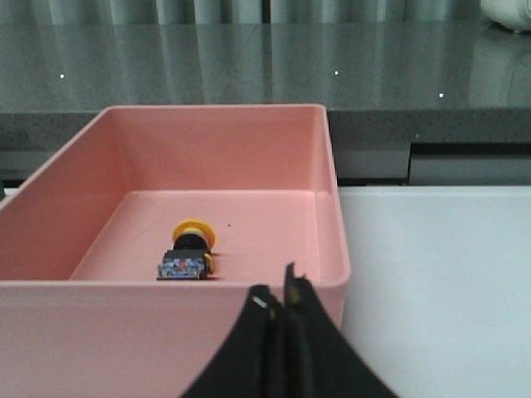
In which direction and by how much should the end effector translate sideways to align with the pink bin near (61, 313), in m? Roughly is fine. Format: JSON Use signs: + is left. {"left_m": 0.12}
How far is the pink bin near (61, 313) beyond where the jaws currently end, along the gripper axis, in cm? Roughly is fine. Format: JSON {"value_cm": 15}
